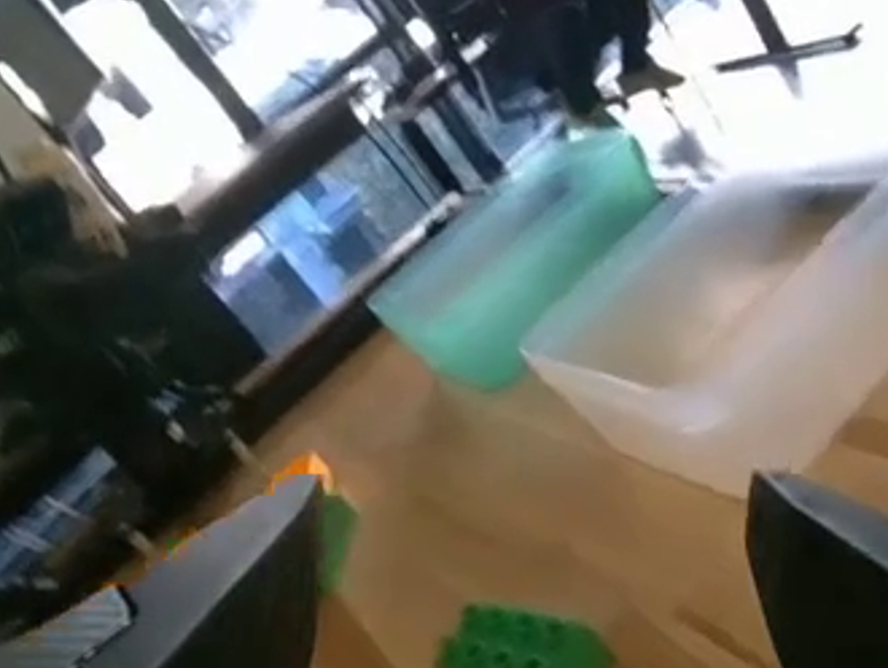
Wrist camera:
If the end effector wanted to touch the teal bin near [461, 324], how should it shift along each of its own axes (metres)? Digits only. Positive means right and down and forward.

-0.013, 0.107, 0.392

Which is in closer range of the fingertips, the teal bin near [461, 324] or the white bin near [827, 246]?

white bin

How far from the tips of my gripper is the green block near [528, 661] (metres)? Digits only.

0.217

